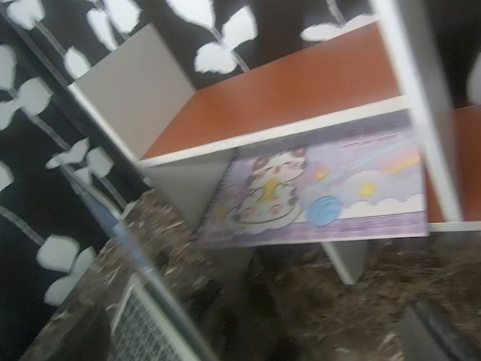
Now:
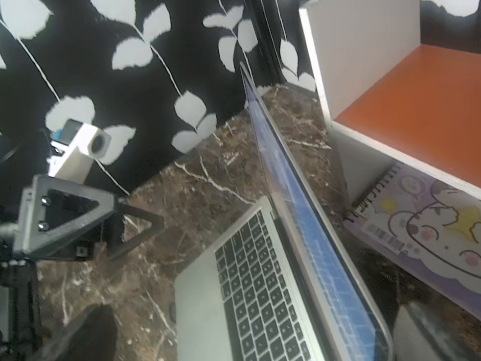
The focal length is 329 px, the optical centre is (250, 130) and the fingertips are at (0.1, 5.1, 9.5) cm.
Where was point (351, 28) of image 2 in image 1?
[125, 91]
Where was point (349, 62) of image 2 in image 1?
[137, 114]
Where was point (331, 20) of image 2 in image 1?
[103, 89]
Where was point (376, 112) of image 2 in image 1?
[171, 138]
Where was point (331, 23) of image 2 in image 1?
[104, 90]
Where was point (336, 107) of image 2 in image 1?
[140, 150]
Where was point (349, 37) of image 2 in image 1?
[127, 97]
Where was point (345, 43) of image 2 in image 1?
[125, 102]
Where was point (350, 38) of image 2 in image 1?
[127, 97]
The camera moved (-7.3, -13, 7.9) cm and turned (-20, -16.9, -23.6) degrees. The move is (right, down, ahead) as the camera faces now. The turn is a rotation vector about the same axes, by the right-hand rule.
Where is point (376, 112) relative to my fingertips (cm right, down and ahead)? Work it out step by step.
Match in image 1: (171, 138)
Lens distortion: small
Without the rotation = (171, 138) rotated by (20, 16.9, 23.6) degrees = (294, 9)
Shift in y = 9 - 112 = -103 px
Pixels from centre = 9 - 130 = -121 px
Depth = (focal length * move down - pixels from centre * move ahead) / shift = (329 * (-13) - (-121) * 7.9) / (-103) = (-4277 - (-955.9)) / (-103) = -3321.1 / (-103) = 32.2 cm
Right of the camera ≈ 12.3 cm
Down from the camera ≈ -1.6 cm
From the fingertips = (right, down, depth) - fingertips = (12.3, -1.6, 32.2) - (0.1, 5.1, 9.5) = (12.2, -6.7, 22.7) cm
If I closed now, would that point be between the fingertips? no
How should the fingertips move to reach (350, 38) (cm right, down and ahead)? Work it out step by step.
Match in image 1: (127, 97)
Lens distortion: small
Without the rotation = (127, 97) rotated by (20, 16.9, 23.6) degrees = (269, -52)
Shift in y = -52 - 38 = -90 px
Pixels from centre = -52 - 130 = -182 px
Depth = (focal length * move down - pixels from centre * move ahead) / shift = (329 * (-13) - (-182) * 7.9) / (-90) = (-4277 - (-1437.8)) / (-90) = -2839.2 / (-90) = 31.5 cm
Right of the camera ≈ 9.5 cm
Down from the camera ≈ -8.2 cm
From the fingertips = (right, down, depth) - fingertips = (9.5, -8.2, 31.5) - (0.1, 5.1, 9.5) = (9.4, -13.3, 22.0) cm
If I closed now, would that point be between the fingertips? no
